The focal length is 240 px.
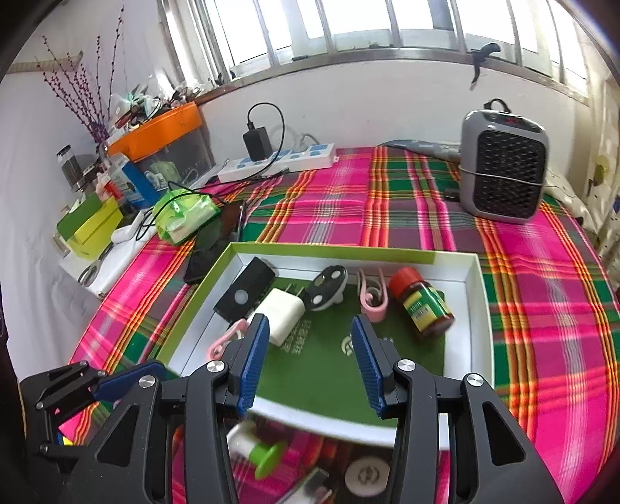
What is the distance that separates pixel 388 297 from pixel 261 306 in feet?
0.345

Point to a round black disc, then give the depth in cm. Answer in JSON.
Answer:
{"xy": [327, 286], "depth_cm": 19.0}

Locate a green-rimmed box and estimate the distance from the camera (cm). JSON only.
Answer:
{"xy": [348, 251], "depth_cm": 20.0}

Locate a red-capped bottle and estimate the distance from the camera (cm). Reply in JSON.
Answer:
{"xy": [422, 306], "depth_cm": 14.6}

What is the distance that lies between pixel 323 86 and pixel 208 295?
458 millimetres

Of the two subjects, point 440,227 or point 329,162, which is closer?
point 440,227

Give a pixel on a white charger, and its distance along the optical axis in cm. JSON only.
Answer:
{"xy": [281, 316], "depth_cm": 17.9}

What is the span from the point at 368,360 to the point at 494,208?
0.243 metres

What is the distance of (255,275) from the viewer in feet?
0.709

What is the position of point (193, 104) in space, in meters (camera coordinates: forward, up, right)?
(0.466, 0.402, -0.298)

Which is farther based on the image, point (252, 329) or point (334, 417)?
point (334, 417)

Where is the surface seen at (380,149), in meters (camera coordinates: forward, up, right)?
(0.432, 0.223, 0.147)

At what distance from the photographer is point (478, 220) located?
8.96 inches

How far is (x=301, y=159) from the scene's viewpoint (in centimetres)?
41.0

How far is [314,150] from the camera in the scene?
427mm

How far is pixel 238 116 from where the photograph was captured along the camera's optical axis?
19.92 inches

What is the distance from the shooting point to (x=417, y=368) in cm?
7.5

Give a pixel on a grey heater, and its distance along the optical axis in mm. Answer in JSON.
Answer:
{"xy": [502, 171], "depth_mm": 177}

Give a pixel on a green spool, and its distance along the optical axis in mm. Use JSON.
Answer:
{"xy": [259, 453], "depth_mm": 105}

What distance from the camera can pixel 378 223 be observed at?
26.7 cm

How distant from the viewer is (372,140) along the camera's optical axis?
0.456 metres

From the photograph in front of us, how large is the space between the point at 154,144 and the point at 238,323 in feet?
1.618
